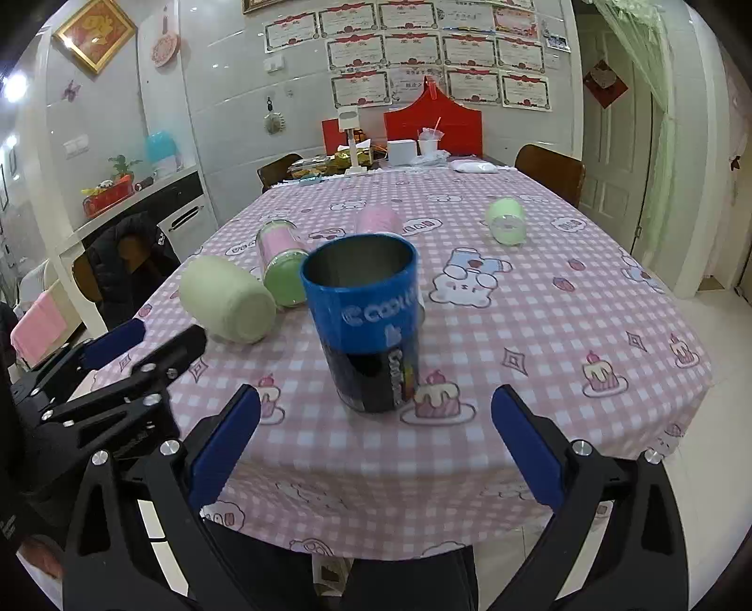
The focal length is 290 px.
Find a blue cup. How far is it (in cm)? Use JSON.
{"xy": [364, 324], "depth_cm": 14.6}
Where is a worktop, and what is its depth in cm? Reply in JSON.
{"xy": [540, 329], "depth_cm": 24.8}
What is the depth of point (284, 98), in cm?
111.0
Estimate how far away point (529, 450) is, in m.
0.08
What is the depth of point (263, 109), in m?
1.14
